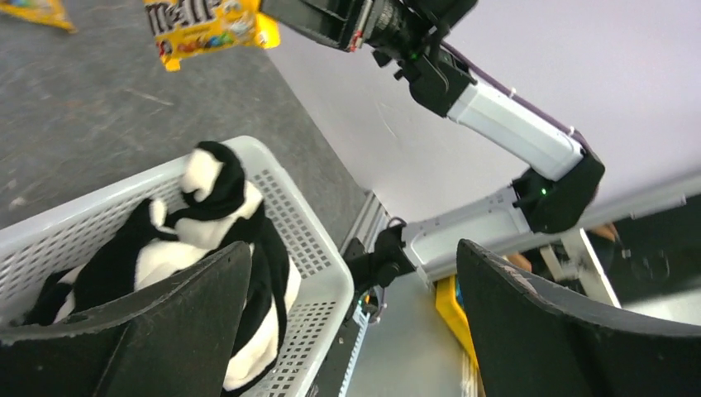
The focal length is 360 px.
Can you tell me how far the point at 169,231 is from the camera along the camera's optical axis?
357mm

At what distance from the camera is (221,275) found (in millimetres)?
115

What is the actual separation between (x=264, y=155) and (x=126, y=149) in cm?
16.2

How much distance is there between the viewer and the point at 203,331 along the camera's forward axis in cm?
10.2

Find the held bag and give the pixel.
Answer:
(207,21)

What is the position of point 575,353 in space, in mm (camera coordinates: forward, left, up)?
(67, -41, -29)

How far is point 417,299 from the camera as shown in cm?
89.4

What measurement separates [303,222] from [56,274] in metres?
0.27

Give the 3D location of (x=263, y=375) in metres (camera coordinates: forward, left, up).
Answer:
(0.387, 0.101, -0.191)

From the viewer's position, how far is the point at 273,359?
398mm

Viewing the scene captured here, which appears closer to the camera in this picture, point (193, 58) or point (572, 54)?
point (193, 58)

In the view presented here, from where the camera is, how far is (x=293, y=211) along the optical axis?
1.627 feet

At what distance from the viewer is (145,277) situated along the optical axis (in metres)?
0.28

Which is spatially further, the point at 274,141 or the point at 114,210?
the point at 274,141

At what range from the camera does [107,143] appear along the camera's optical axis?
0.41 m

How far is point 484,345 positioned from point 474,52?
73.3cm

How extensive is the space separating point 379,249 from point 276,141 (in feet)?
0.94

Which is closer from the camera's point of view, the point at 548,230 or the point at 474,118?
the point at 474,118
